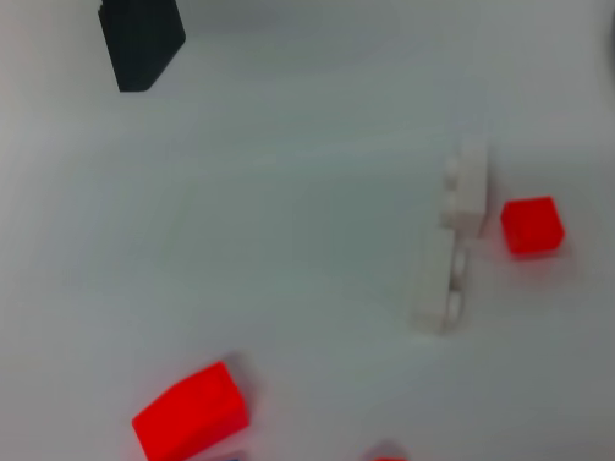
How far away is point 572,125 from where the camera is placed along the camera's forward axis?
282 mm

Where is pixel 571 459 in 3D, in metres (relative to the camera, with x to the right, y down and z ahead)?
(0.075, 0.065, 0.214)

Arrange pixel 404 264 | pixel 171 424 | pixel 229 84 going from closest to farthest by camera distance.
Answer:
1. pixel 171 424
2. pixel 404 264
3. pixel 229 84

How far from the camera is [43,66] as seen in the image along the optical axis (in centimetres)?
30.5

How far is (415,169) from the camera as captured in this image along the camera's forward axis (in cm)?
27.2

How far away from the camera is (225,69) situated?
0.992 ft

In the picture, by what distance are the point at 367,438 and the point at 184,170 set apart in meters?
0.12

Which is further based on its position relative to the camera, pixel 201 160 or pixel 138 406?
pixel 201 160

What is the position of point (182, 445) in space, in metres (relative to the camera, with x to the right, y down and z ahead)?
(-0.035, 0.060, 0.205)

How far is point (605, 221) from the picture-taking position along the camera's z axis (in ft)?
0.85

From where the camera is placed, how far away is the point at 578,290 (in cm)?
24.3

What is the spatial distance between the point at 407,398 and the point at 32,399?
11.5 centimetres

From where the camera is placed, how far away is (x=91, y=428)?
0.22 m

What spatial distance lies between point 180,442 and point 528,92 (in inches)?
7.33

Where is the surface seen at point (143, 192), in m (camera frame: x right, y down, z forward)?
(-0.060, -0.014, 0.268)

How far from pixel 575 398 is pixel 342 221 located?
0.09 metres

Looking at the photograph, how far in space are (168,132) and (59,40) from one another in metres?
0.07

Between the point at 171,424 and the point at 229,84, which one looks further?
the point at 229,84

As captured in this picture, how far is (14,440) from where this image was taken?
21.8 centimetres

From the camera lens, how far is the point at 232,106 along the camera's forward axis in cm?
29.1

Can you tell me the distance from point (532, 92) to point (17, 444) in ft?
0.72

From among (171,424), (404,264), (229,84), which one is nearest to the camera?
(171,424)

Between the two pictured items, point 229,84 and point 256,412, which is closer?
point 256,412
